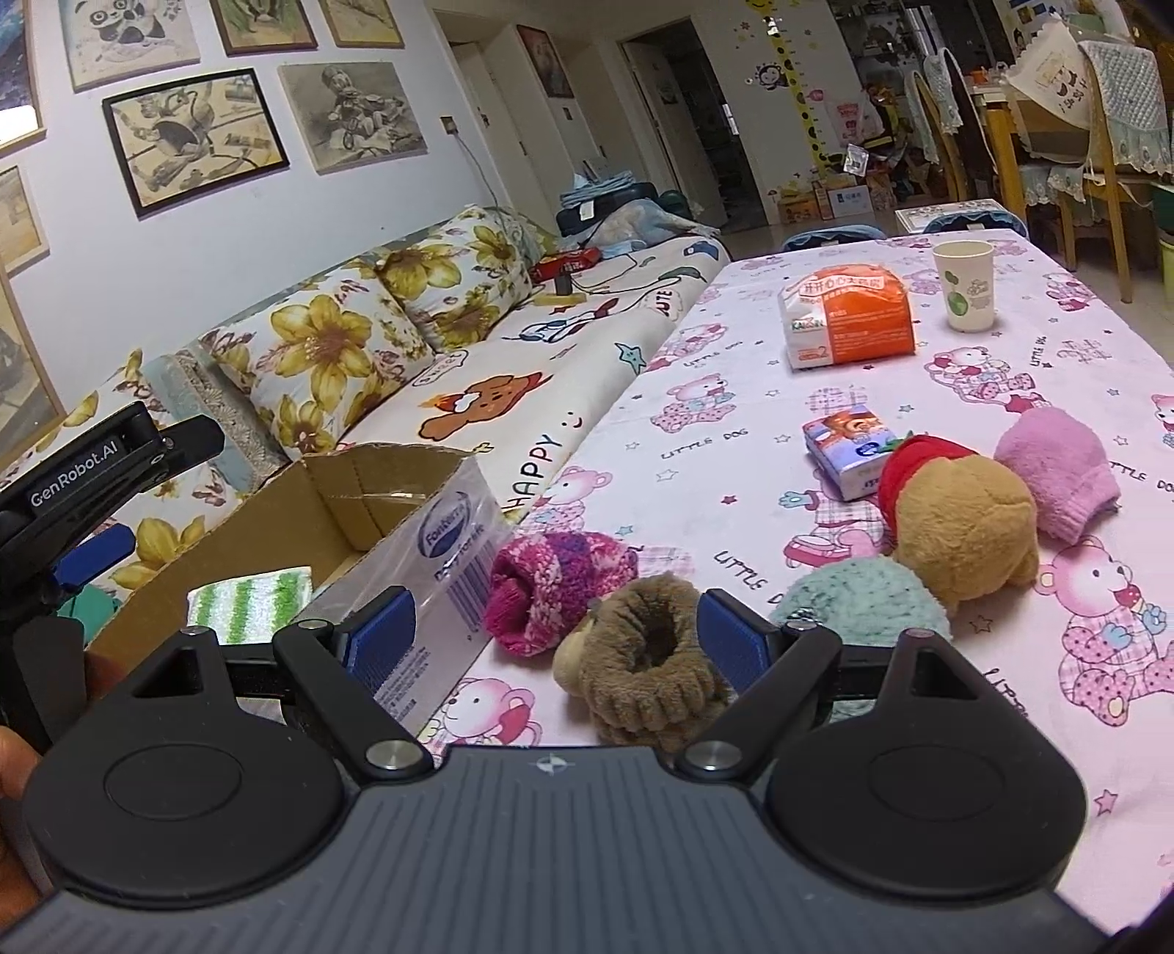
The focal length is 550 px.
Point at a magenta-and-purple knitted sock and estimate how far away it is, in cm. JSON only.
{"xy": [551, 588], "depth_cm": 20.8}
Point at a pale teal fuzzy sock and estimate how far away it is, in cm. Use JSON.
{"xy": [859, 595], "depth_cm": 13.6}
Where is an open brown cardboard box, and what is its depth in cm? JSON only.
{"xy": [382, 484], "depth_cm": 35.6}
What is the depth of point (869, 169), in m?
2.623
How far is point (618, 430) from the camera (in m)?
0.464
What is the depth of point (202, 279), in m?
1.043
